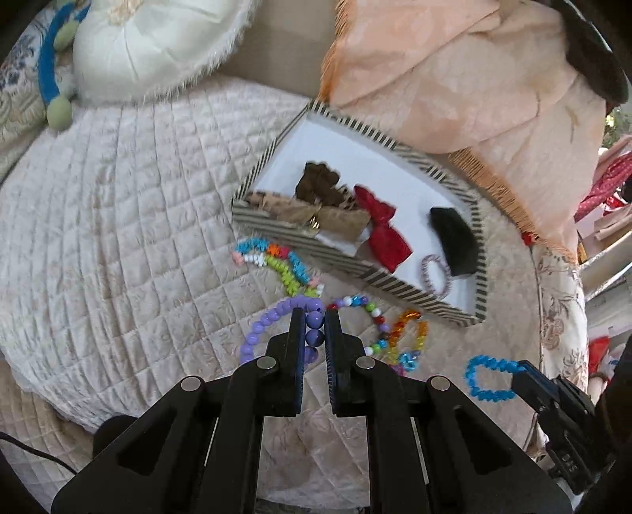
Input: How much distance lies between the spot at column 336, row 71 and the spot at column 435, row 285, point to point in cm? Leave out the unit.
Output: 36.8
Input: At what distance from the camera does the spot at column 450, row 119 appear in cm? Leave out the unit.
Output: 32.9
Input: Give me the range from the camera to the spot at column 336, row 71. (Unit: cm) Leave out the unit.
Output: 31.8
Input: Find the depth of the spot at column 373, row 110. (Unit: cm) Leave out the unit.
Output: 37.2
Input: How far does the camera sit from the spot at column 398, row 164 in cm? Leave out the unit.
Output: 35.7
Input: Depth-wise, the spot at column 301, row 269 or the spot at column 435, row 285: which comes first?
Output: spot at column 301, row 269
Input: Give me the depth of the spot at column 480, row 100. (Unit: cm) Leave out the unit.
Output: 28.4
